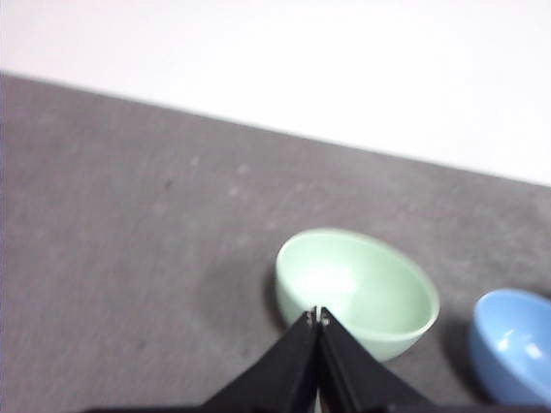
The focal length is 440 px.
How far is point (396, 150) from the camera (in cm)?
89.6
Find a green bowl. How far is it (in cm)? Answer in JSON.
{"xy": [344, 271], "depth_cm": 42.4}
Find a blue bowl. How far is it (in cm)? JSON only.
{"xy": [536, 354], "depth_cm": 42.0}
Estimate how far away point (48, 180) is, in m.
0.465
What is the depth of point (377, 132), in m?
0.866
